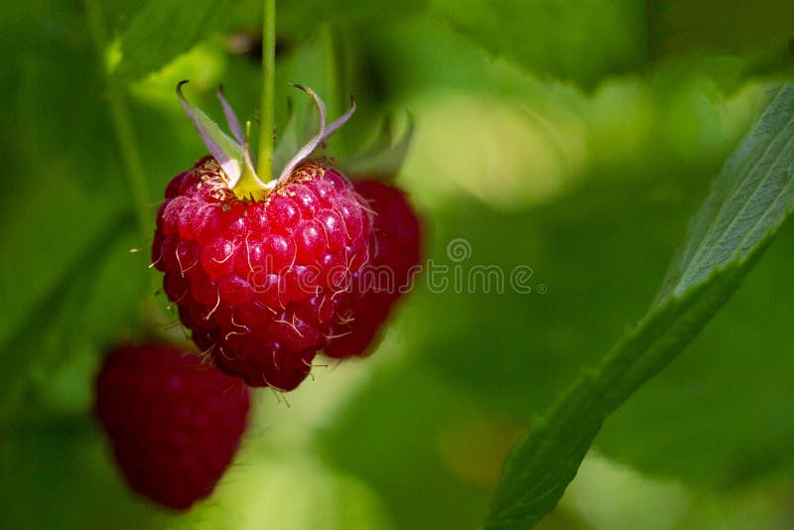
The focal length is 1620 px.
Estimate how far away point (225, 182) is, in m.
0.148
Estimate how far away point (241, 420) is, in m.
0.194
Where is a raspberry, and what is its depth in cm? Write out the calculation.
Position in the image: (259, 251)
Opposite edges: (220, 93), (268, 385)
Apparent size = √((268 − 220)² + (385 − 93)²) = 296 px
True size ≈ 2.7 cm
Depth = focal length × true size / apparent size = 1620 × 2.7 / 296 = 14.8 cm
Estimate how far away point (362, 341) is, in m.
0.173
